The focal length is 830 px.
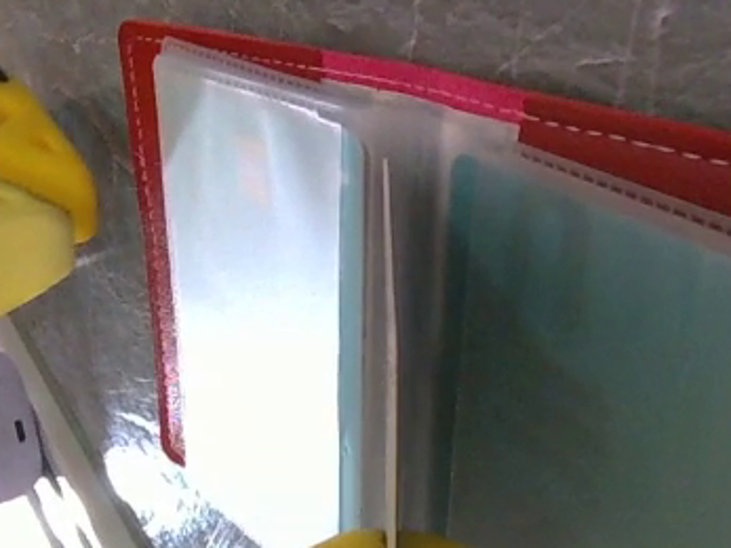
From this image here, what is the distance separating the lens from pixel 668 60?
90 millimetres

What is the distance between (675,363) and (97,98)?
0.17 metres

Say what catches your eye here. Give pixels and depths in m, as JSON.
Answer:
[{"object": "card holder", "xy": [253, 312], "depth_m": 0.143}]

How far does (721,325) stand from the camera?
0.08 metres

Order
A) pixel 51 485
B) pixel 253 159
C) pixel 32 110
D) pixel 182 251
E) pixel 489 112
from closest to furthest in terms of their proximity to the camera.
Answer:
1. pixel 489 112
2. pixel 253 159
3. pixel 182 251
4. pixel 32 110
5. pixel 51 485

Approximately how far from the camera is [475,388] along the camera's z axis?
0.361ft

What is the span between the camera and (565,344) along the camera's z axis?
0.10m

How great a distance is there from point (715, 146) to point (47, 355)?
253 millimetres

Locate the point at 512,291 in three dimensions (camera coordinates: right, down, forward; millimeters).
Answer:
(18, 2, 102)

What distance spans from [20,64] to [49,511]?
0.18m

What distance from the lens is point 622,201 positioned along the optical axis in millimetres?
89

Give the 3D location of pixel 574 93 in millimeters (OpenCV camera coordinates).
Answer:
(26, -22, 101)

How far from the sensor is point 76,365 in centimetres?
26.7

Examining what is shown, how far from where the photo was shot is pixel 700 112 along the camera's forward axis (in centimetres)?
8.9

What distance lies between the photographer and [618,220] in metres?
0.09

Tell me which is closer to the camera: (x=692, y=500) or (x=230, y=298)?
(x=692, y=500)

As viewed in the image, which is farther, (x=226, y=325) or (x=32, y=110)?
(x=32, y=110)
